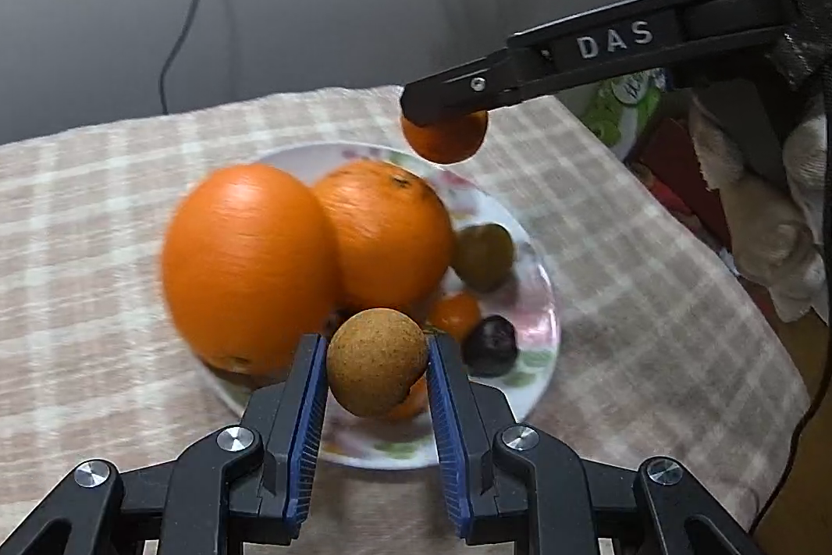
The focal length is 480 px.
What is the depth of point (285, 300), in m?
0.143
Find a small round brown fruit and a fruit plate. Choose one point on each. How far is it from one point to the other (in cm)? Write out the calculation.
Small round brown fruit: pixel (376, 355), depth ≈ 10.8 cm
Fruit plate: pixel (528, 303), depth ≈ 22.4 cm
Gap in the image plane ≈ 7.4 cm
Depth gap = 22.4 - 10.8 = 11.6 cm
Straight-line distance = √(gap in the image plane² + depth gap²) = √(7.4² + 11.6²) = 13.8 cm
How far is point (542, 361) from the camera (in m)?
0.197
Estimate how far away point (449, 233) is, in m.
0.212
